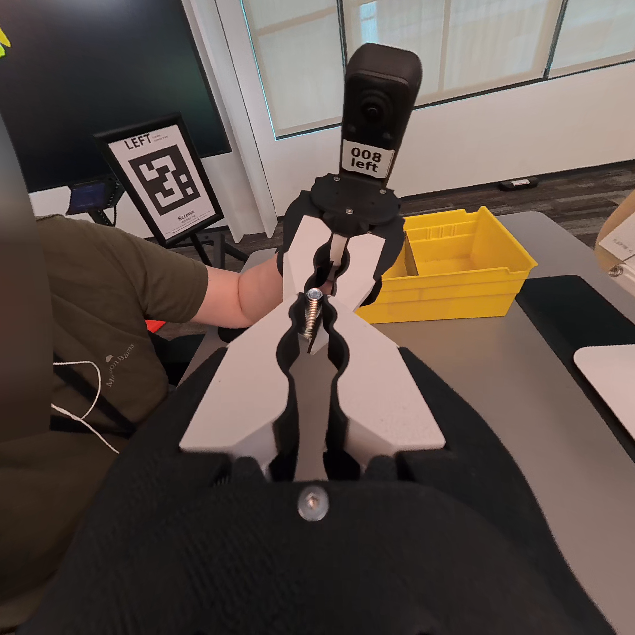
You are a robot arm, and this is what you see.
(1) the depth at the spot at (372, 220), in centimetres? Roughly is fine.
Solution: 20
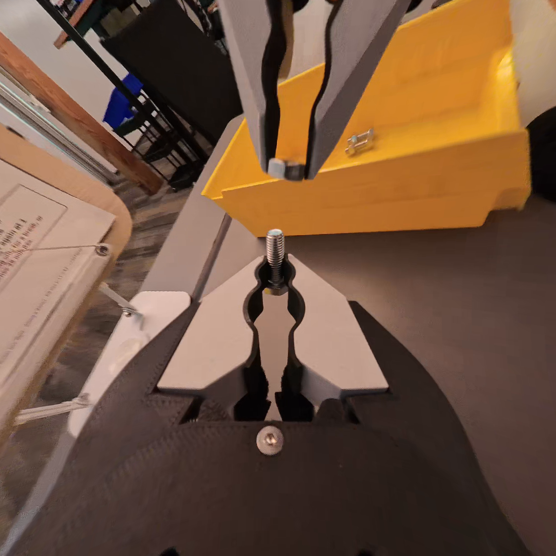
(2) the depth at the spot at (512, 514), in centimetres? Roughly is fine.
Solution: 13
